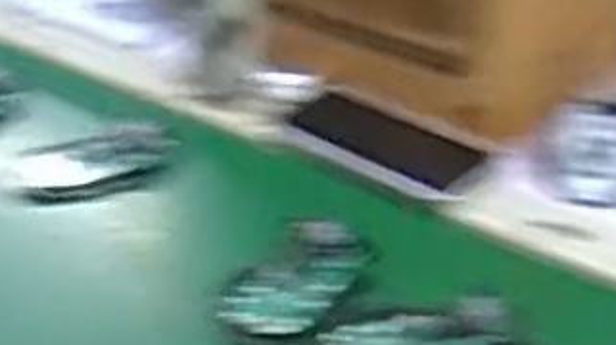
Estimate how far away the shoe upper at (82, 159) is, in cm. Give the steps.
Edge pixels: (8, 188), (176, 146)
True size ≈ 12.7 cm
Size in pixels = √((176 − 8)² + (188 − 146)²) = 173 px
Focal length ≈ 1130 px
Distance = focal length × true size / size in pixels = 1130 × 12.7 / 173 = 83.0 cm
